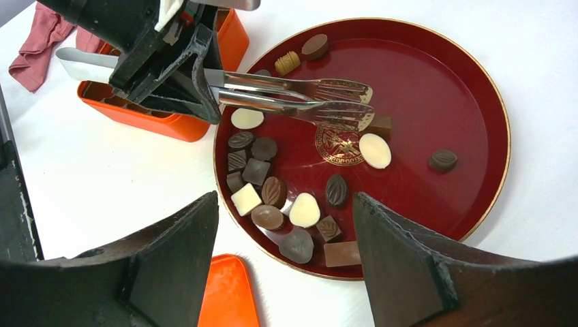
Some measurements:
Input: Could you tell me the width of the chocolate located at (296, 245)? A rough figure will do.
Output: The chocolate located at (296, 245): about 3 centimeters.
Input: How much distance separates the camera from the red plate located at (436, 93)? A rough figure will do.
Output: 32 centimeters.
